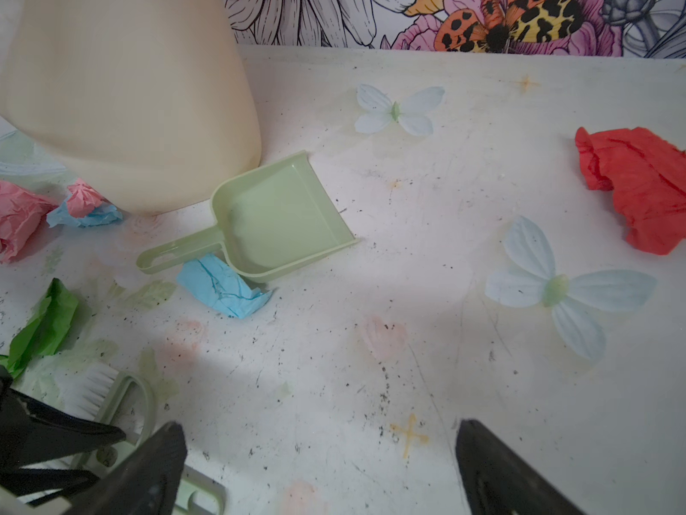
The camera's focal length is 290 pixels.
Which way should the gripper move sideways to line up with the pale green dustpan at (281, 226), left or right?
left
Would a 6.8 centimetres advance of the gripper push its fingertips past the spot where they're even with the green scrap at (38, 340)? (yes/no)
no
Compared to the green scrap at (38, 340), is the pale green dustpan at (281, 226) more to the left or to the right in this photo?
right
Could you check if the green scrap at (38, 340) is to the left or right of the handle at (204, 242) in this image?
left
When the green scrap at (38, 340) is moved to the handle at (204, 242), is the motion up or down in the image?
up
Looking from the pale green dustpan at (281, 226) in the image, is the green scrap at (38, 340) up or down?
down
